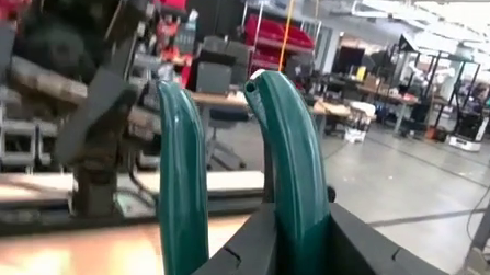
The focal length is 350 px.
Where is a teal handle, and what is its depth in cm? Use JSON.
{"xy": [184, 171], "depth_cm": 10.7}
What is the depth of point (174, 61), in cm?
214.5
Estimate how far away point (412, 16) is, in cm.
543.5
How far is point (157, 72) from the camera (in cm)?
202.8
